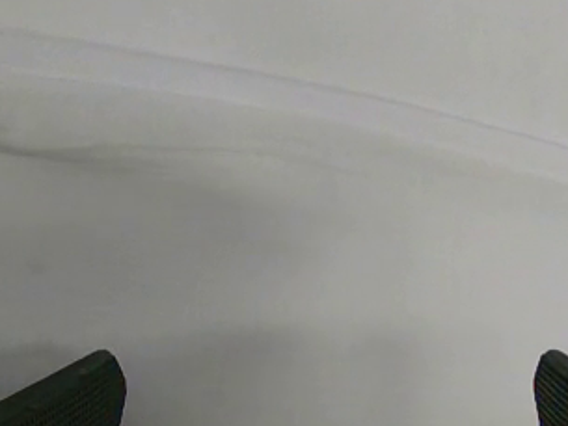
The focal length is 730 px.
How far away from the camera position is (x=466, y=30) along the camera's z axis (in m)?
0.214

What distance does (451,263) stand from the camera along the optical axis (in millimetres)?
213

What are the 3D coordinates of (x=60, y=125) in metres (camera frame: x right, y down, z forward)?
(-0.048, -0.019, 0.167)

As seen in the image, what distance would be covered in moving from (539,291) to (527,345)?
1.8cm

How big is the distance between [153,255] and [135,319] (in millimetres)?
15

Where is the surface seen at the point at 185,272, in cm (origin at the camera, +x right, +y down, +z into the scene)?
(-2.3, 1.5, 17.9)

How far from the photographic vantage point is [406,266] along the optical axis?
8.12 inches

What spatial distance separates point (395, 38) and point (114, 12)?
7.6 cm

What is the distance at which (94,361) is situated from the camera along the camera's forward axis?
0.470ft

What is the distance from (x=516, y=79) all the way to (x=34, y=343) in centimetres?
15.6

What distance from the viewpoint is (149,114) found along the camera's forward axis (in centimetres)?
17.5

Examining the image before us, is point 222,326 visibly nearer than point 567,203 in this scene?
Yes

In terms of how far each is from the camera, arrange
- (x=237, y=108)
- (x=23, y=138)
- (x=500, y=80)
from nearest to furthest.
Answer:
(x=23, y=138) → (x=237, y=108) → (x=500, y=80)

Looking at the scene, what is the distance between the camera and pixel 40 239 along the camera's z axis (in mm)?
165

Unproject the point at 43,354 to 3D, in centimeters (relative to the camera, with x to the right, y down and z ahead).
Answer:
(-5.3, 3.2, 16.5)

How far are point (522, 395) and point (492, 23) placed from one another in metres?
0.117

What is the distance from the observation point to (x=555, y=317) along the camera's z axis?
232 millimetres

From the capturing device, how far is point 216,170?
0.182 meters

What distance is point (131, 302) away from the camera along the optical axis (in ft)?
0.568

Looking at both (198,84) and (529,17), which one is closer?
(198,84)

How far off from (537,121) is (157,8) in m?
0.122

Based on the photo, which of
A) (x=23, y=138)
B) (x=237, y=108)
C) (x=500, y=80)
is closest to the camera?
(x=23, y=138)
